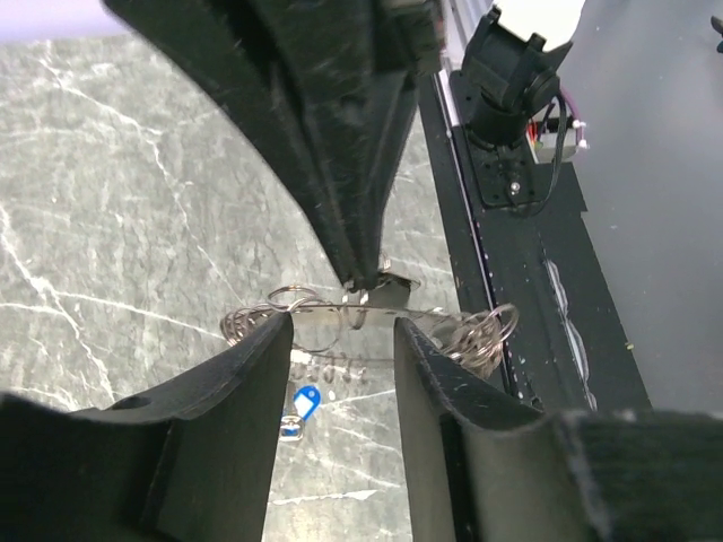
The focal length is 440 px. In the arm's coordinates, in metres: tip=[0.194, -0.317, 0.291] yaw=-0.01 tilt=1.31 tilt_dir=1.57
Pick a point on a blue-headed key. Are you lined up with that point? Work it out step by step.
Blue-headed key: at (304, 401)
Where the gripper would land if lowered straight down: (367, 420)
Offset right in the picture: about -0.058 m
Offset up in the picture: about 0.016 m
Picture right, in the arm's axes = (cos(yaw), sin(yaw)) = (cos(-0.01), sin(-0.01)) = (1.000, -0.010)
Picture up, in the arm's axes = (-sin(yaw), cos(yaw)) = (0.010, 1.000)
Move = offset right * picture right + offset up * picture up = -0.058 * (1.000, -0.010) + 0.016 * (0.010, 1.000) = (-0.058, 0.017) m
New position = tip + move = (0.194, -0.317) + (-0.058, 0.017) = (0.136, -0.300) m
Length of the move = sqrt((-0.058)^2 + 0.017^2) = 0.060 m
Lined up (within 0.02 m)? 0.060 >= 0.02, so no
